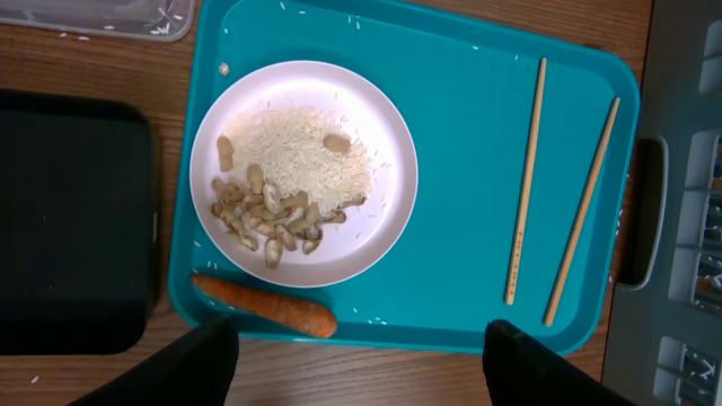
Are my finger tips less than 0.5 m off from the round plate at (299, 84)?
yep
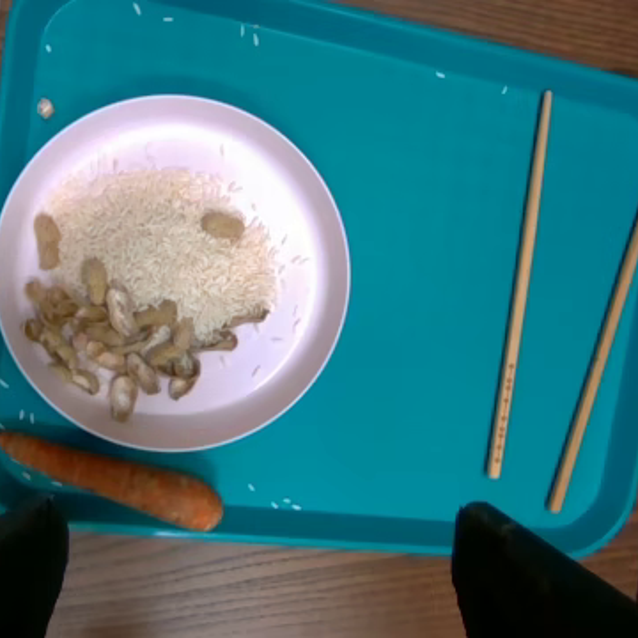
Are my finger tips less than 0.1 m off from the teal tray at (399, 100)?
nope
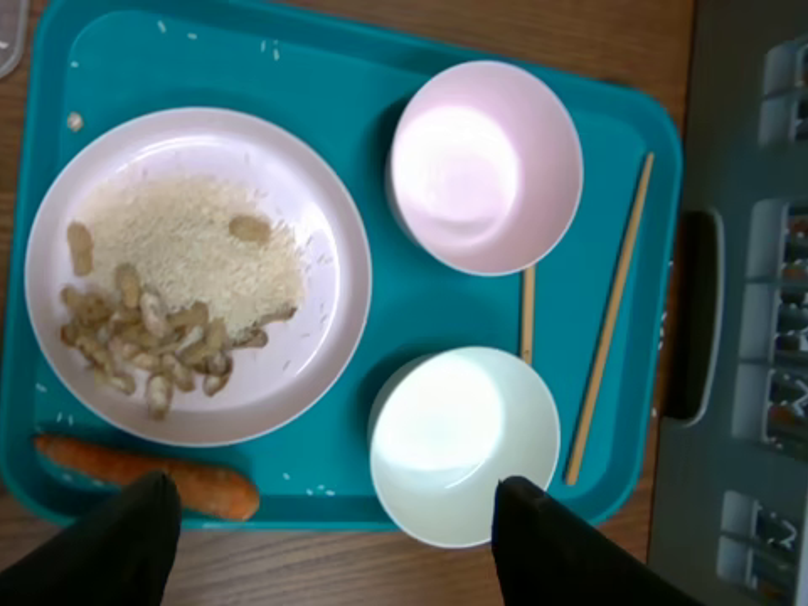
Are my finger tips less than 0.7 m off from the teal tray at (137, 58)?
yep
